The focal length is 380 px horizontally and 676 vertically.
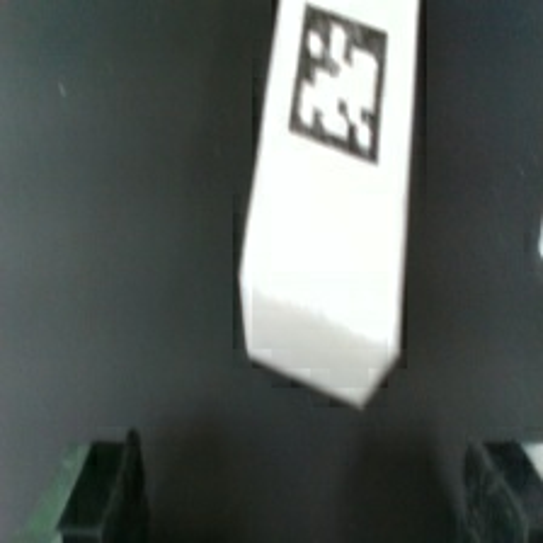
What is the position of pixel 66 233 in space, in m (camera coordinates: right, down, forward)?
(-0.057, -0.005, 0.105)

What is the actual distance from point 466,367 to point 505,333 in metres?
0.013

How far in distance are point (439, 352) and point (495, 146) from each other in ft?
0.139

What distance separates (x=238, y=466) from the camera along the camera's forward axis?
0.307 ft

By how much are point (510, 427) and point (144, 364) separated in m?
0.094

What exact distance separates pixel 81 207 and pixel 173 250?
0.089 feet

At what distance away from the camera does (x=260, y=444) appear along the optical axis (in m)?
0.095

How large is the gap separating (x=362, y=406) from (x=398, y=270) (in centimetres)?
3.1

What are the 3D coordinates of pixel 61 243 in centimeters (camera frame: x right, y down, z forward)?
(-5.8, -0.4, 10.5)

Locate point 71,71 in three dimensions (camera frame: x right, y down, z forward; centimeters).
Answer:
(-6.2, -3.3, 11.6)

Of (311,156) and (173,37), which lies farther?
(173,37)

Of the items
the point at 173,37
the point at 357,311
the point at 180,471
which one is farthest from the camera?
the point at 173,37

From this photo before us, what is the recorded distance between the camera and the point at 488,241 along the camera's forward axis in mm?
108

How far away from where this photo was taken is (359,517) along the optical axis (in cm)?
9.2

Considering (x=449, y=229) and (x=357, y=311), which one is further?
(x=449, y=229)

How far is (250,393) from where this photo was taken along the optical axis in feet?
0.320

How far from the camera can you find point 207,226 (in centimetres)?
10.7

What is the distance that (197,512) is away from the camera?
91mm

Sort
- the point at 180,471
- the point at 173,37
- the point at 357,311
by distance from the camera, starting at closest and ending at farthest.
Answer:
the point at 357,311 → the point at 180,471 → the point at 173,37

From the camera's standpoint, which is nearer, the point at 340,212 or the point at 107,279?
the point at 340,212

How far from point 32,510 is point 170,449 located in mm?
33

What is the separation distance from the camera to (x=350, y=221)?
75 mm

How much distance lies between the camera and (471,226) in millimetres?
109
